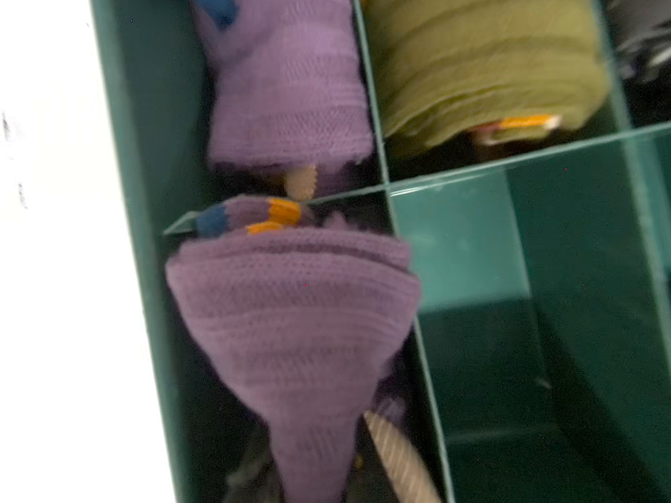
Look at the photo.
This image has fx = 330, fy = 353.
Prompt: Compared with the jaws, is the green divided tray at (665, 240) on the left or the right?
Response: Right.

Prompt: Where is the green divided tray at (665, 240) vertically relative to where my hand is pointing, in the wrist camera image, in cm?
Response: Up 2.0 cm.

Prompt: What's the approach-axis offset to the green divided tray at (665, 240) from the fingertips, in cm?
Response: About 4.8 cm.

